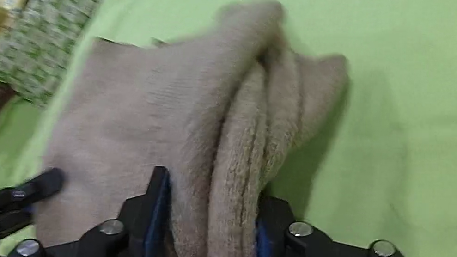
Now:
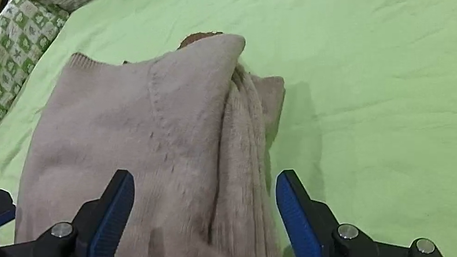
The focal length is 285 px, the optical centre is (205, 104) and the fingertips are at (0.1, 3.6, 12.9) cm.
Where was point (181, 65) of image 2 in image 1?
[198, 45]
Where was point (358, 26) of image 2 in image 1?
out of view
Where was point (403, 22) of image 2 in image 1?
out of view
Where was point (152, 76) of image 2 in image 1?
[169, 60]
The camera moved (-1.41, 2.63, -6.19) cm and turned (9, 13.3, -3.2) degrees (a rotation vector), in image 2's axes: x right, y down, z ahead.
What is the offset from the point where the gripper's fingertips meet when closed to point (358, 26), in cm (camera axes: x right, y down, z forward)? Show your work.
Same point in image 1: out of view, so can't triangulate
Depth by eye ≈ 22.3 cm
Right of the camera ≈ 13.9 cm
Down from the camera ≈ -7.0 cm
Offset = (right, down, depth) − fingertips = (13.9, -7.0, 22.3) − (0.1, 3.6, 12.9) = (13.8, -10.6, 9.4) cm
Would closing now pinch that exact spot? no
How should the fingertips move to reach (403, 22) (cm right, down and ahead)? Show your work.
Same point in image 1: out of view, so can't triangulate
Depth by eye ≈ 19.6 cm
Right of the camera ≈ 17.3 cm
Down from the camera ≈ -7.1 cm
Offset = (right, down, depth) − fingertips = (17.3, -7.1, 19.6) − (0.1, 3.6, 12.9) = (17.2, -10.7, 6.7) cm
Would closing now pinch that exact spot? no
